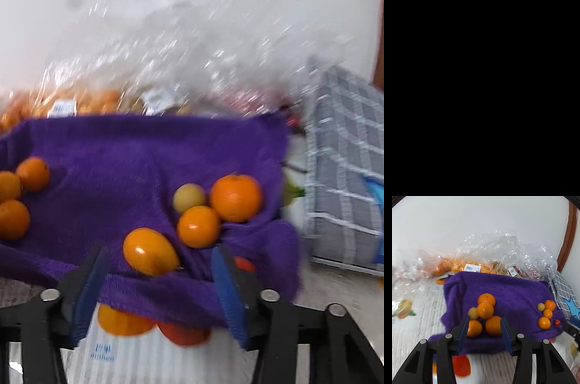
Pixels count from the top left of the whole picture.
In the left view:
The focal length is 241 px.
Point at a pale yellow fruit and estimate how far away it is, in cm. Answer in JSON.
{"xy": [189, 197], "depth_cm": 19.8}
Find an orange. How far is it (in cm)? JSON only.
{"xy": [151, 252], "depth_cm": 16.0}
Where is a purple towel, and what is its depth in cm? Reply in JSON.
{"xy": [136, 156], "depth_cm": 27.4}
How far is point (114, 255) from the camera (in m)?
0.187
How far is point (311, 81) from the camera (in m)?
0.221
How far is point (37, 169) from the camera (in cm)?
23.7
